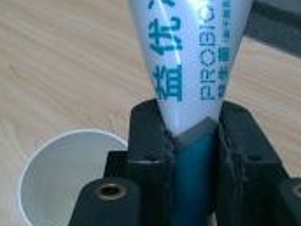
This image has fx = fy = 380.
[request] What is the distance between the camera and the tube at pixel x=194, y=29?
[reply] 8.1 centimeters.
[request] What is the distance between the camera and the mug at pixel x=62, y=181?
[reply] 27.1 centimeters.
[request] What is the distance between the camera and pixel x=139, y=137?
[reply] 8.5 centimeters.
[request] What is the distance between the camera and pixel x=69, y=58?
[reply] 43.4 centimeters.
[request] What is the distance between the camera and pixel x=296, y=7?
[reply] 138.5 centimeters.
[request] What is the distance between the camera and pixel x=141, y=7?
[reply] 8.1 centimeters.
